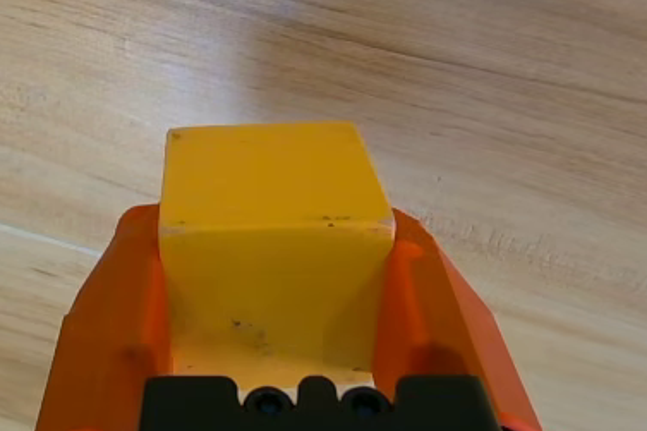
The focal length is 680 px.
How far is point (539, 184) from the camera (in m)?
0.211
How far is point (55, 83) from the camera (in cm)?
21.8
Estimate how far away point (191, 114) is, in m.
0.216
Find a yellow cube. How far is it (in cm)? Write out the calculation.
Pixel: (277, 217)
Edge pixels: (162, 259), (388, 250)
Size in the image = √((388 - 162)² + (259 - 250)²) = 226 px
Actual size ≈ 4.1 cm
Distance = focal length · actual size / size in the image = 680 · 4.1 / 226 = 12.3 cm
